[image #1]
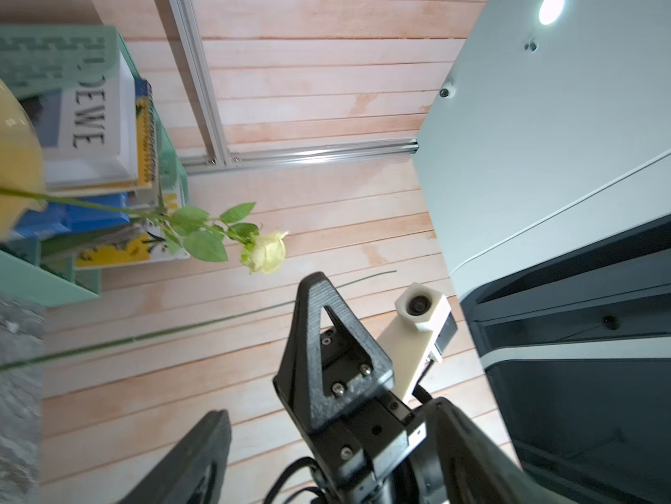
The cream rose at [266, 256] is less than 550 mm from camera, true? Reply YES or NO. YES
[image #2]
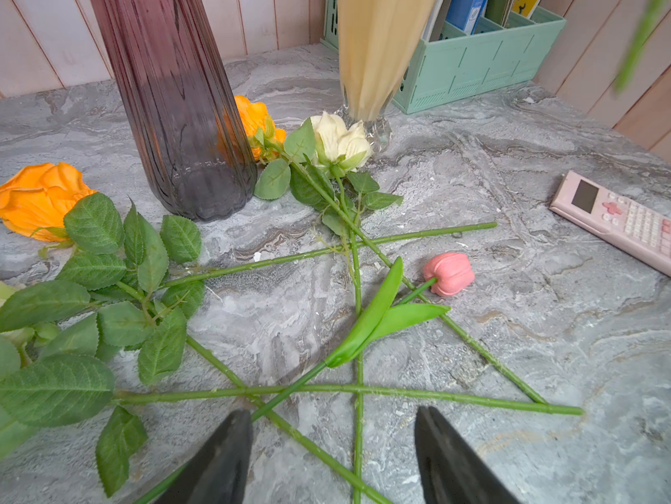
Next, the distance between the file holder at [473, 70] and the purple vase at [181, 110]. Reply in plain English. Roughly 437 mm.
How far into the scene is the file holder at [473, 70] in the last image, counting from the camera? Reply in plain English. That's 444 mm.
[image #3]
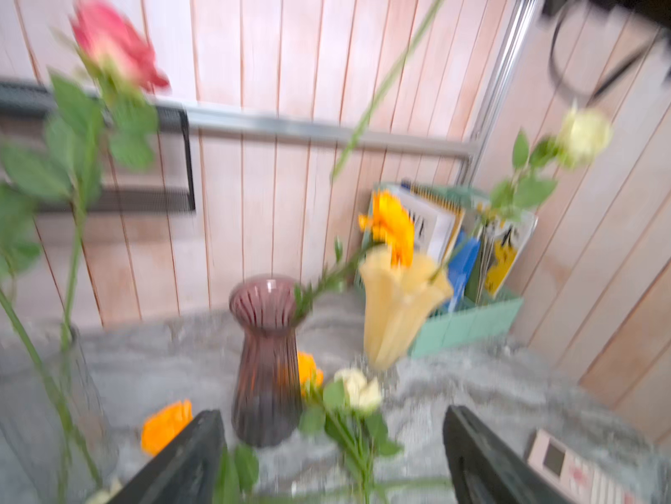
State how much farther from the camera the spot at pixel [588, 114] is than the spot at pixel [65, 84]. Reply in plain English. The spot at pixel [588, 114] is farther by 123 mm.
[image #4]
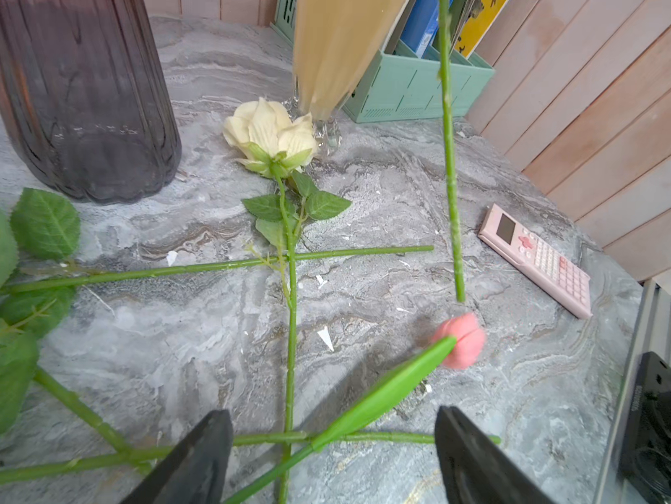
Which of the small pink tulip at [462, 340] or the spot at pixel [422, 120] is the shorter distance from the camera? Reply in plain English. The small pink tulip at [462, 340], by the look of it.
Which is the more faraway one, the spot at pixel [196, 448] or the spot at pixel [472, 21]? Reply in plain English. I'd go with the spot at pixel [472, 21].
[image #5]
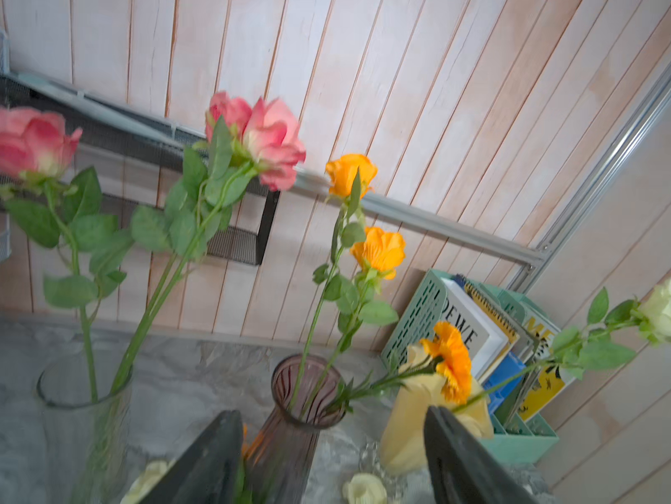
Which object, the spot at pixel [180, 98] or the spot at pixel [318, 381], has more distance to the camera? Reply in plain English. The spot at pixel [180, 98].
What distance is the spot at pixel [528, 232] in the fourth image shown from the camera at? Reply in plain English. Maybe 397 mm.
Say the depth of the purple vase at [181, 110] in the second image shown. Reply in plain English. Estimated at 207 mm.
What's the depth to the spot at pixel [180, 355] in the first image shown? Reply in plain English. The spot at pixel [180, 355] in the first image shown sits about 590 mm away.
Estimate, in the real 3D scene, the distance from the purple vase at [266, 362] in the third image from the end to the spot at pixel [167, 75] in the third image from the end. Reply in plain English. The distance is about 451 mm.
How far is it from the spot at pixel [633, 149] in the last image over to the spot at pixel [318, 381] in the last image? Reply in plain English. roughly 837 mm
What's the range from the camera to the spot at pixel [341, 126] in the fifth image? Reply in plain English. 523 mm.
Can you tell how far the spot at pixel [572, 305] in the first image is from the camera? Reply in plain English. Depth: 2161 mm.
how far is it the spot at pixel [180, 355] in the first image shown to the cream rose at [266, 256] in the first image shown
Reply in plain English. That's roughly 348 mm.
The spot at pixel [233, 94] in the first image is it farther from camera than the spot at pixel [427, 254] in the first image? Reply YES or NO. NO
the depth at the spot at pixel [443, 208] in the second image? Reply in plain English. It's about 330 mm away.
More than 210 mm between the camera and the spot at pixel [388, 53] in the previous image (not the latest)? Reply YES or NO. YES
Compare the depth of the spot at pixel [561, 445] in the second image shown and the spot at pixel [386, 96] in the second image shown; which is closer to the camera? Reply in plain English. The spot at pixel [561, 445] in the second image shown is the nearer one.
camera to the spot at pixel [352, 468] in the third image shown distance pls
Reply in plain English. Approximately 374 mm.
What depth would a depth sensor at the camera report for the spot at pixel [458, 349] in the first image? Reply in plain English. Roughly 746 mm from the viewpoint.
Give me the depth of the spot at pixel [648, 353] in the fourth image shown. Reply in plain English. About 356 mm from the camera.
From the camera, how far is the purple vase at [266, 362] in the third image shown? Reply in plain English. 335 mm or so.
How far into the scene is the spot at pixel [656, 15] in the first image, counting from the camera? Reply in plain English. Maybe 1110 mm.
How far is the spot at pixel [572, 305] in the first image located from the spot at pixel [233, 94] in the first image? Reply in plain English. Close to 2656 mm.
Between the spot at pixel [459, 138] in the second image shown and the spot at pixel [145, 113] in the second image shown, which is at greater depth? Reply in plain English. I'd go with the spot at pixel [459, 138] in the second image shown.
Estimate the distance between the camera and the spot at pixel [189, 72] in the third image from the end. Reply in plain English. 469 mm.
